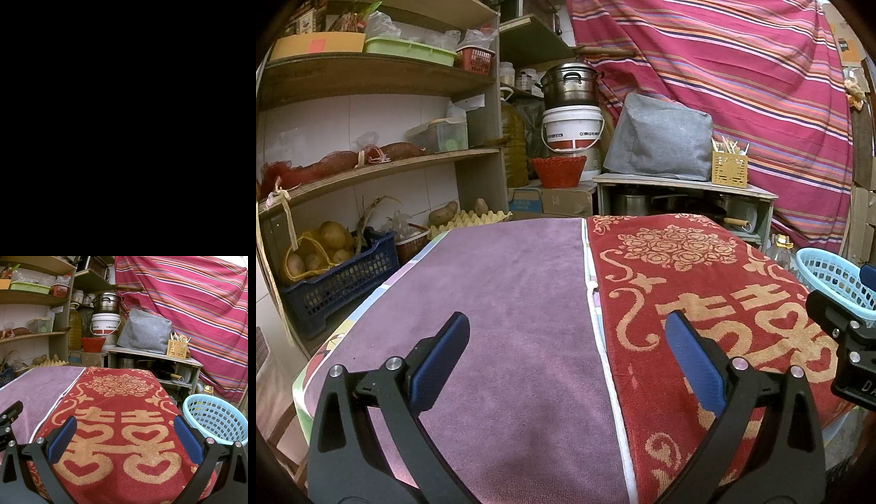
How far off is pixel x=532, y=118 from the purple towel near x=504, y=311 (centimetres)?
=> Best guess: 116.7 centimeters.
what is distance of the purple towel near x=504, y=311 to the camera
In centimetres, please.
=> It's about 27.5 centimeters away.
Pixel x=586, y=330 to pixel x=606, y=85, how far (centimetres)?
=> Straight line: 133.1 centimeters.
